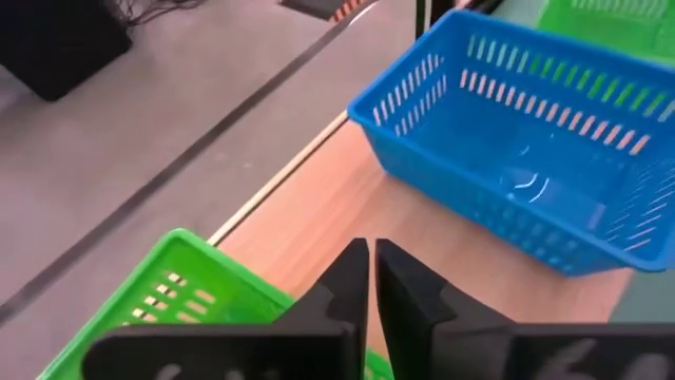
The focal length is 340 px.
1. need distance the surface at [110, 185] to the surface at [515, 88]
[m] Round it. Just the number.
1.7
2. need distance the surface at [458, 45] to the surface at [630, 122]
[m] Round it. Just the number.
0.1
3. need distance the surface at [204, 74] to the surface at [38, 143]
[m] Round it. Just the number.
0.9
